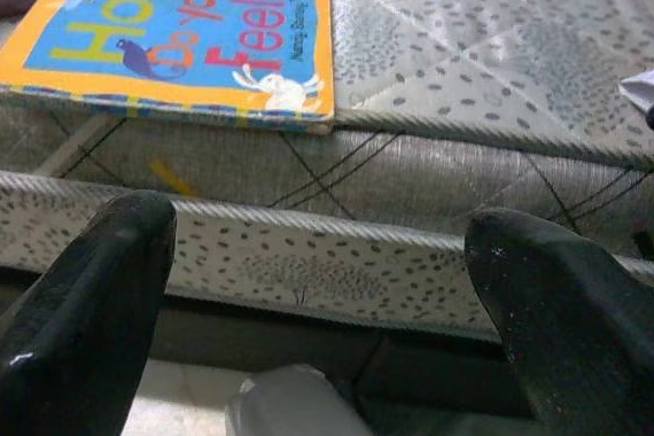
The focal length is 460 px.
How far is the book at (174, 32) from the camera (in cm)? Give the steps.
Actual size ≈ 18.7 cm
Edge pixels: (26, 15), (332, 52)
Size in the image = √((332 - 26)² + (52 - 15)²) = 308 px
Distance = focal length × actual size / size in the image = 460 × 18.7 / 308 = 27.9 cm
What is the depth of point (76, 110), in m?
0.246
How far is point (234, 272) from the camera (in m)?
0.352
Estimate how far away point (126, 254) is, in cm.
7.2
